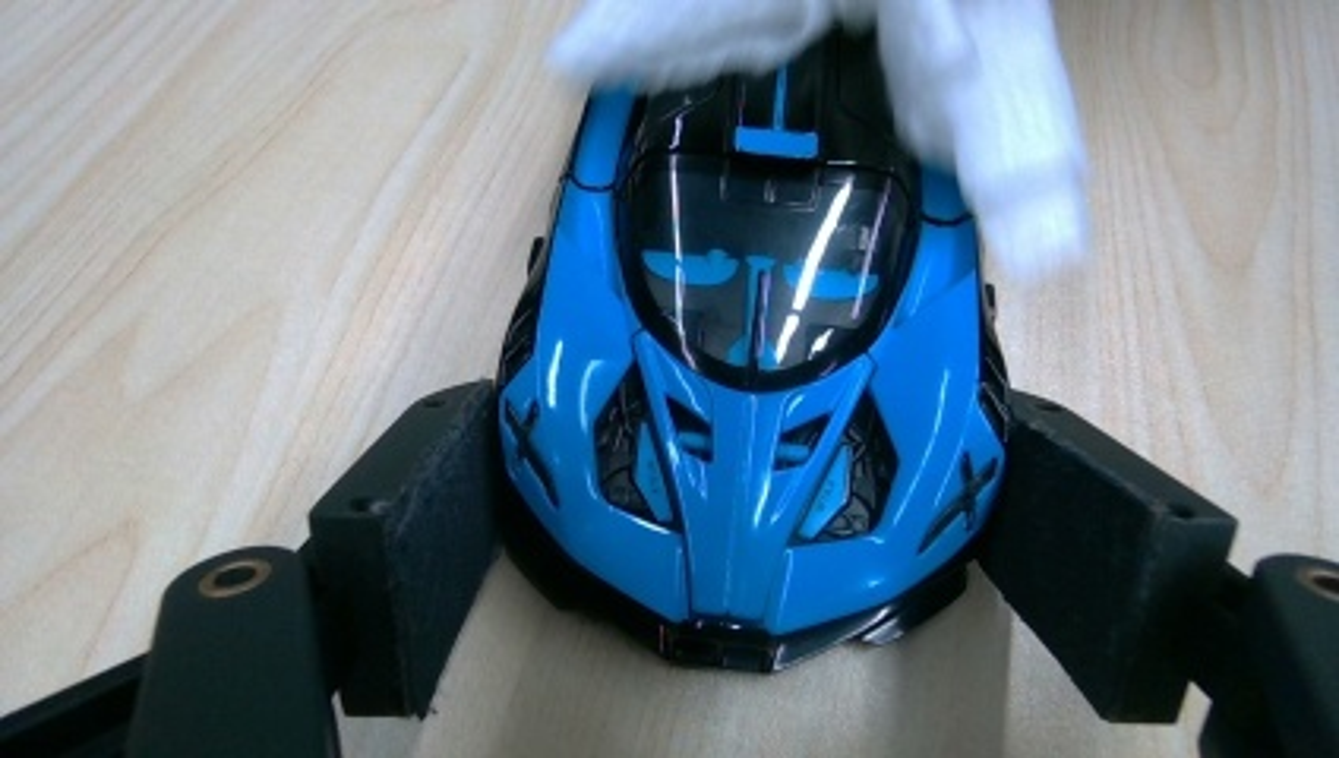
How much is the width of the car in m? 0.061 m
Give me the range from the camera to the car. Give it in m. 0.079 m
